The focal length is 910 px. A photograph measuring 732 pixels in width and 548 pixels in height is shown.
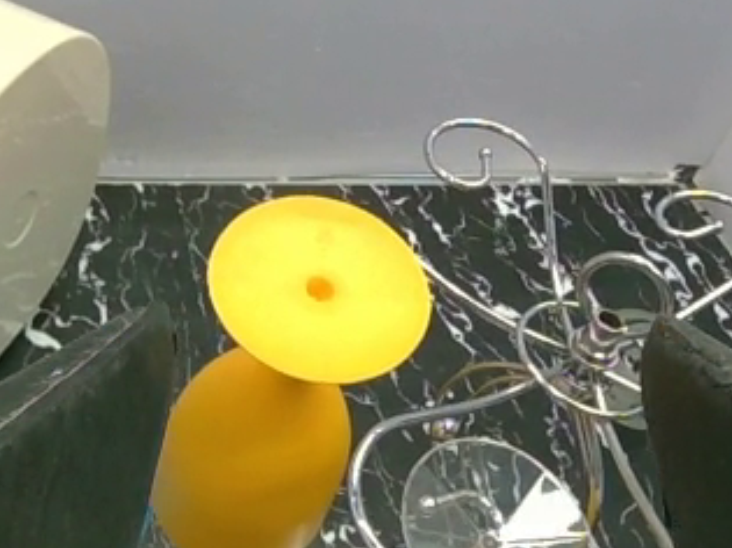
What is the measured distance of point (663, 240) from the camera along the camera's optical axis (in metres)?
0.960

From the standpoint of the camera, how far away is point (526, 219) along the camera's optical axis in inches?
36.34

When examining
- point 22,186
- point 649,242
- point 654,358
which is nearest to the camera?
point 654,358

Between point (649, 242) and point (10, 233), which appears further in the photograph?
point (649, 242)

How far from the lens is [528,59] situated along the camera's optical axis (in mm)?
893

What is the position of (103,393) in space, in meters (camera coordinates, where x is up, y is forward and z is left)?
(-0.015, 0.121, 0.034)

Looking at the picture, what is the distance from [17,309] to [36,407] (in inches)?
22.06

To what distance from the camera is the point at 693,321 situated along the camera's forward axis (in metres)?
0.880

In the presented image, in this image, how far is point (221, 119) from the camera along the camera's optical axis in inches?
32.78

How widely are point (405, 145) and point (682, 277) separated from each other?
12.42 inches

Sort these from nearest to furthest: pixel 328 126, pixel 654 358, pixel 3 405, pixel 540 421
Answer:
1. pixel 3 405
2. pixel 654 358
3. pixel 540 421
4. pixel 328 126

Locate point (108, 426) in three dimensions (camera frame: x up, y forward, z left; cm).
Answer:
(-2.0, 12.2, 3.4)

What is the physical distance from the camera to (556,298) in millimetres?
831

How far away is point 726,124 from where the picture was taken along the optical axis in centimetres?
105.1

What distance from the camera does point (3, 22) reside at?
50.8 centimetres

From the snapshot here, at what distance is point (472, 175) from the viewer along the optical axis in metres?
0.962

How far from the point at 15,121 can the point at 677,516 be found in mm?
452

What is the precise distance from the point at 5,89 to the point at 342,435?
0.842ft

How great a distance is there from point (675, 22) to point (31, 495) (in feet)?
3.045

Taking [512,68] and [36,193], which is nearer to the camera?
[36,193]

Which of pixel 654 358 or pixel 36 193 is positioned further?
pixel 36 193

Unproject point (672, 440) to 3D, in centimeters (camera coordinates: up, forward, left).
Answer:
(-2.4, 13.2, -4.5)

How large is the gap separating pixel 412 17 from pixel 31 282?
0.405 meters
